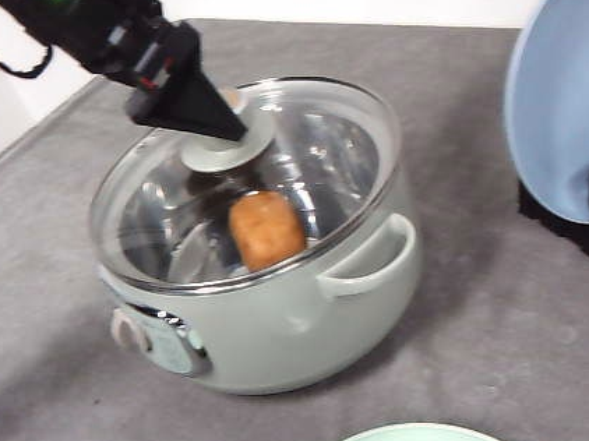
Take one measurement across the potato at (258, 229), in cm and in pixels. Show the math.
Actual size ~ 5.3 cm
Opposite edges: (235, 239), (297, 215)
Size in pixels = sqrt((297 - 235)**2 + (239 - 215)**2) = 66 px
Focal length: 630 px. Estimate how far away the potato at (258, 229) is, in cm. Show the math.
Depth = focal length * actual size / size in pixels = 630 * 5.3 / 66 = 50.6 cm
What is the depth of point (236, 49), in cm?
92.9
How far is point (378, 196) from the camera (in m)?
0.412
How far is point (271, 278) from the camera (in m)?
0.392
